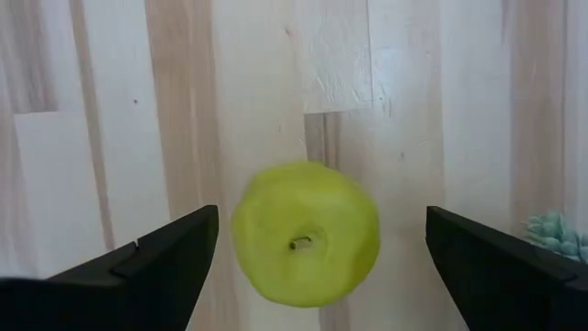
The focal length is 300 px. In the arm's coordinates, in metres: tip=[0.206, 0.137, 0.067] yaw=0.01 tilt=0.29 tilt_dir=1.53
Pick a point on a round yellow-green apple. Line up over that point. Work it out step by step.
Round yellow-green apple: at (305, 233)
Where the gripper would land: (319, 209)
Error right in the image ≈ -0.006 m
Error up in the image ≈ -0.010 m
Image right, in the arm's axes = (cos(yaw), sin(yaw)) = (cos(0.01), sin(0.01)) = (1.000, 0.010)
Image up, in the arm's axes = (-sin(yaw), cos(yaw)) = (-0.010, 1.000)
Move = error right * image right + error up * image up = -0.006 * (1.000, 0.010) + (-0.010) * (-0.010, 1.000) = (-0.006, -0.010) m
Goal = tip + move = (0.206, 0.137) + (-0.006, -0.010) = (0.200, 0.127) m
Length of the move = sqrt((-0.006)^2 + (-0.010)^2) = 0.012 m
Lined up before moving (within 0.02 m)? 0.012 < 0.02, so yes
